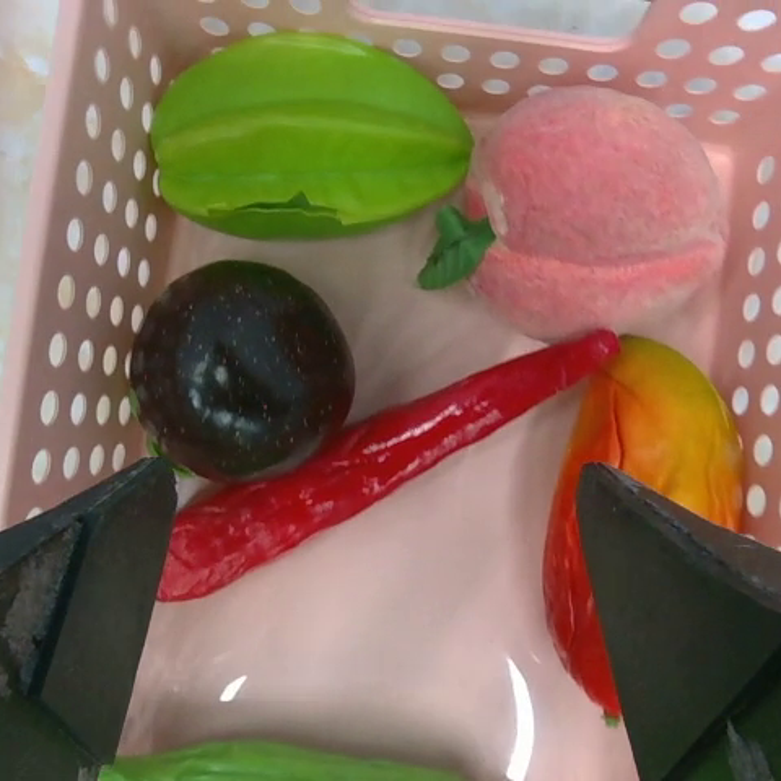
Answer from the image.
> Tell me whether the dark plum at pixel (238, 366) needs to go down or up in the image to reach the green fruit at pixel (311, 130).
up
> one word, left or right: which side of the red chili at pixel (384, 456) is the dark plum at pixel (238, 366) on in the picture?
left
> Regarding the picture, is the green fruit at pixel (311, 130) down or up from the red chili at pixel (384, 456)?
up
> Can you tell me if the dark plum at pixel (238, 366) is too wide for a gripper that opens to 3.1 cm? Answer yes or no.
yes
